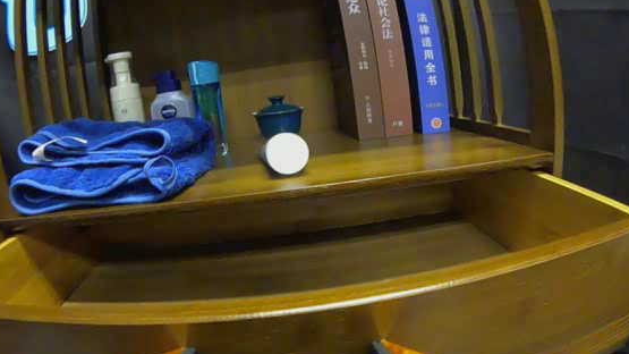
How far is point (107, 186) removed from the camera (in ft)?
0.873

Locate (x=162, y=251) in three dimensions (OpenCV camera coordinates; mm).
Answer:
(-183, 103, 415)

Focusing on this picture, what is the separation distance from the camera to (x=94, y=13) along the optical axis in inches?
20.05

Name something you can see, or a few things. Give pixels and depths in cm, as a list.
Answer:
- folded towel [113,163]: 27.8 cm
- white cylinder [286,153]: 32.6 cm
- countertop [385,169]: 30.4 cm
- drawer [283,304]: 13.0 cm

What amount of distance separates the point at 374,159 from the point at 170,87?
322 millimetres

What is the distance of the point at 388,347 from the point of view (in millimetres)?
129

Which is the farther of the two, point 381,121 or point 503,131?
point 381,121

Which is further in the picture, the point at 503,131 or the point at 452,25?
the point at 452,25

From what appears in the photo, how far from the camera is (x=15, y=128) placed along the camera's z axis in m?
0.812

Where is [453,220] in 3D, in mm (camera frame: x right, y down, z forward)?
(171, 59, 427)

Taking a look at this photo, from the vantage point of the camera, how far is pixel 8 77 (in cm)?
76.6

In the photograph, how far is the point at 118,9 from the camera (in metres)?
0.537

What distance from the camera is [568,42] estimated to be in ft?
2.321

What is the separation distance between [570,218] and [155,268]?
16.20 inches

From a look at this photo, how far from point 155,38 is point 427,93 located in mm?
458

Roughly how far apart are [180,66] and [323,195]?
444mm

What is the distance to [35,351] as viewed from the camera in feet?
0.387

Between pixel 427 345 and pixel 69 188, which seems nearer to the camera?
pixel 427 345
